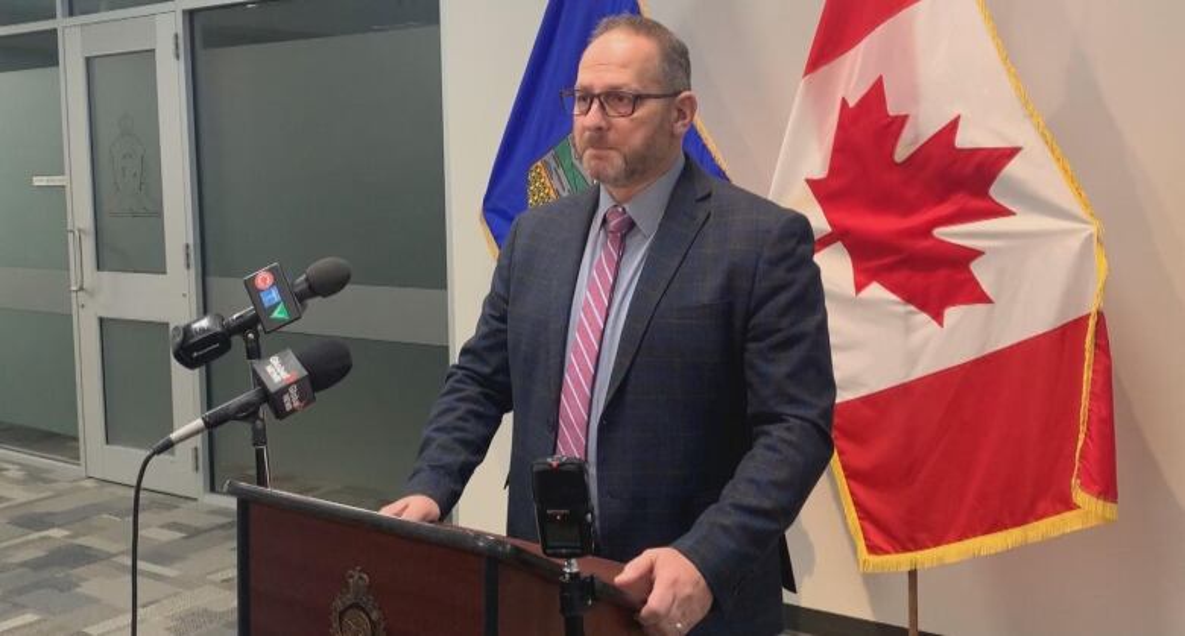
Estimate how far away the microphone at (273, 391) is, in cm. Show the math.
Edges: (151, 448), (352, 368)
Actual size across the view ≈ 31.4 cm
Size in the image = √((352 − 151)² + (448 − 368)²) = 216 px
Focal length ≈ 1070 px
Distance = focal length × actual size ÷ size in the image = 1070 × 31.4 ÷ 216 = 155.5 cm
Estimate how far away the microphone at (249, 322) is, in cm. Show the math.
Edges: (182, 366), (338, 257)
Actual size across the view ≈ 28.4 cm
Size in the image = √((338 − 182)² + (366 − 257)²) = 190 px
Distance = focal length × actual size ÷ size in the image = 1070 × 28.4 ÷ 190 = 159.9 cm
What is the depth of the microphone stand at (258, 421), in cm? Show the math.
Edges: (250, 329), (263, 487)
Actual size across the view ≈ 24.1 cm
Size in the image = √((263 − 250)² + (487 − 329)²) = 159 px
Distance = focal length × actual size ÷ size in the image = 1070 × 24.1 ÷ 159 = 162.2 cm
